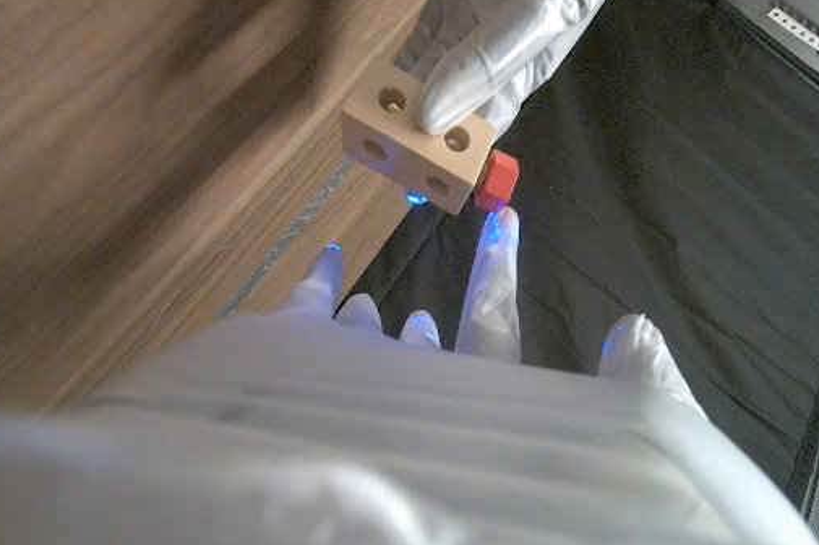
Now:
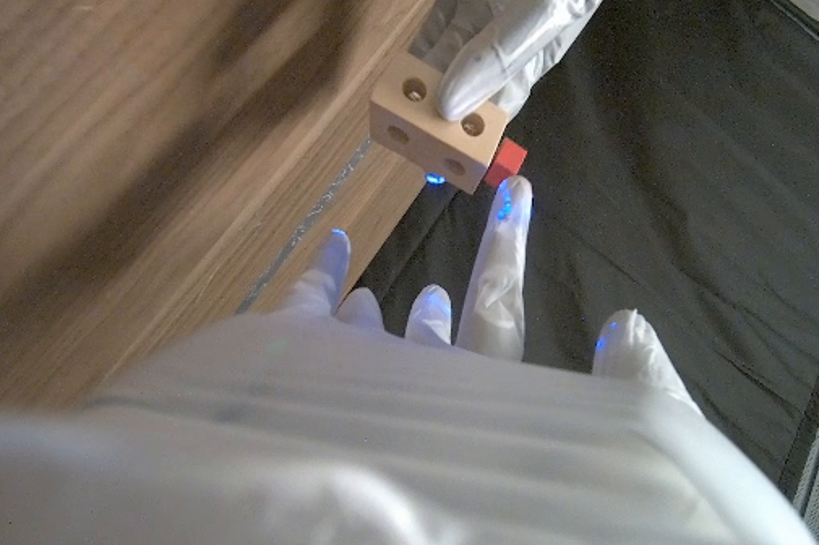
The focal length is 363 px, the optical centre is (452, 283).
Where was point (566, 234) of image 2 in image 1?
[556, 258]
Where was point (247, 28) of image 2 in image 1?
[204, 36]
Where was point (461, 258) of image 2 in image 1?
[448, 281]
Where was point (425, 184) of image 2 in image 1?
[410, 206]
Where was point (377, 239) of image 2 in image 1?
[360, 261]
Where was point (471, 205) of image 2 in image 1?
[458, 228]
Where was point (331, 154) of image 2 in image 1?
[307, 174]
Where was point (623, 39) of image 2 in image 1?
[610, 68]
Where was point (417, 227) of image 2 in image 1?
[403, 250]
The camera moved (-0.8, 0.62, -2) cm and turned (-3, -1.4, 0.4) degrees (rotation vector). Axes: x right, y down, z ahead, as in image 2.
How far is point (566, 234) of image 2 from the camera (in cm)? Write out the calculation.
Match in image 1: (556, 258)
Lens distortion: small
Corrected for the turn = (556, 258) rotated by (3, 1.4, -0.4) degrees = (566, 238)
Shift in y = 238 - 234 = 4 px, too small to triangulate
Depth: about 66.8 cm
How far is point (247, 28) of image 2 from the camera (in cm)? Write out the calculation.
Match in image 1: (204, 36)
Lens distortion: small, but non-square pixels can throw off triangulation
Depth: about 19.4 cm
